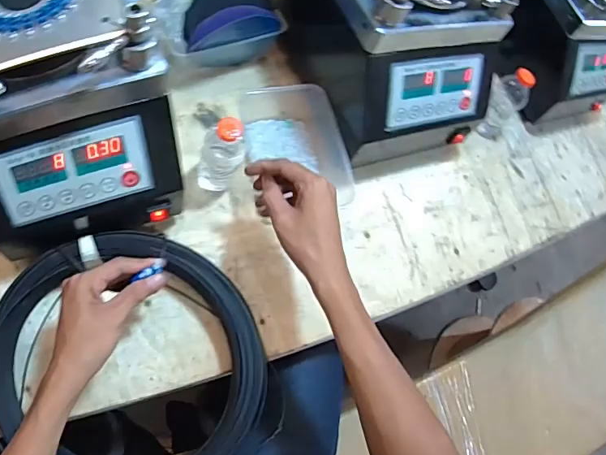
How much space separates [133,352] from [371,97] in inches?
16.04

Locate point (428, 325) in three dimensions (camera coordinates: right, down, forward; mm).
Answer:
(398, 288, 1486)

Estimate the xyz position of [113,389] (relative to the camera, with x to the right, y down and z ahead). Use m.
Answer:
(-0.213, 0.189, 0.526)

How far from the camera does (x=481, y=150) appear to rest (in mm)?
763

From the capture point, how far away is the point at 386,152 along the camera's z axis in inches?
28.25

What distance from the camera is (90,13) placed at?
372 mm

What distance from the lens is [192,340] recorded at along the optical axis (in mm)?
567

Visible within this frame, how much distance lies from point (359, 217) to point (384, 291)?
0.10 meters

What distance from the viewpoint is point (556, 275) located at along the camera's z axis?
1669mm

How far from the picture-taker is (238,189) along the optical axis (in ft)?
2.11

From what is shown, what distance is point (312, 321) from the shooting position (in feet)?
2.01

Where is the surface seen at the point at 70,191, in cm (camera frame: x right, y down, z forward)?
(-23.0, -3.8, 45.7)

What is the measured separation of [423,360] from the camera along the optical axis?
1521mm

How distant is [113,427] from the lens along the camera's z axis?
777 millimetres

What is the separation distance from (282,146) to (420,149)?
0.22 m
